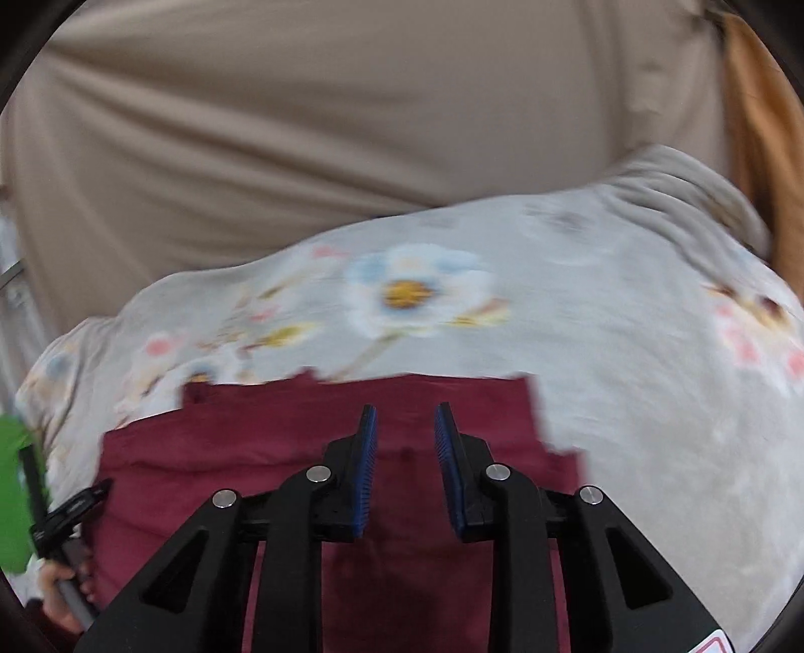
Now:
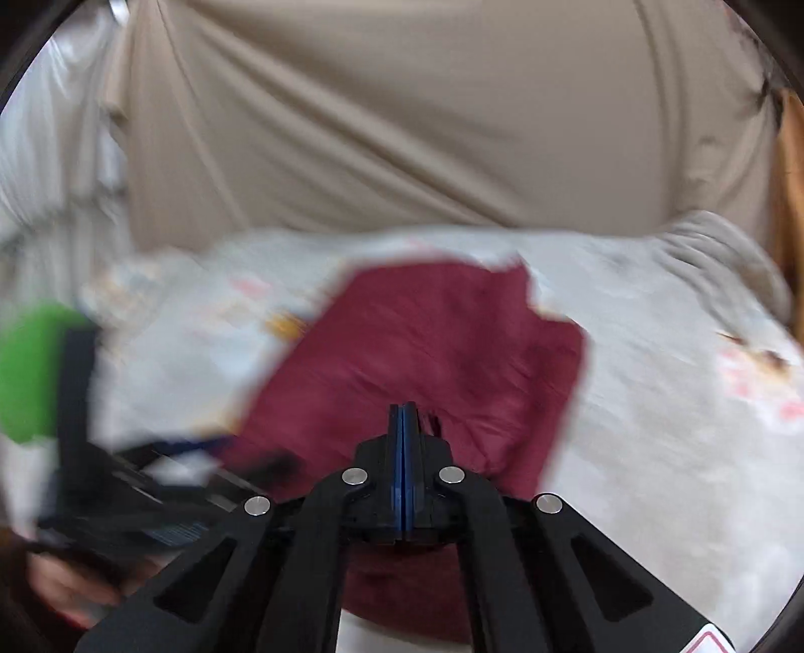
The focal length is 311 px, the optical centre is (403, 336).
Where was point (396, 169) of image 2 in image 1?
[282, 170]
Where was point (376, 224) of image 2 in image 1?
[276, 239]
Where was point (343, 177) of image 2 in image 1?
[227, 195]
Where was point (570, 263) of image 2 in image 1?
[511, 236]
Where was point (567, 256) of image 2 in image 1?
[506, 228]
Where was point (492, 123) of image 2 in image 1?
[386, 89]
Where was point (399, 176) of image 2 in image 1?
[288, 178]
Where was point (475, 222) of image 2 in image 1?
[390, 209]
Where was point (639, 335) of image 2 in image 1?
[617, 313]
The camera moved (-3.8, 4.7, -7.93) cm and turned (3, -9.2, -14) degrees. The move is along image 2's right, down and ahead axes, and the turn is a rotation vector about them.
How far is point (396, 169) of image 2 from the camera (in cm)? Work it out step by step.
Match in image 1: (282, 170)
Lens distortion: too large to triangulate
Depth by eye: about 49.0 cm
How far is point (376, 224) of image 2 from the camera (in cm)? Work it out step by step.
Match in image 1: (276, 239)
Lens distortion: too large to triangulate
Depth by eye: about 59.2 cm
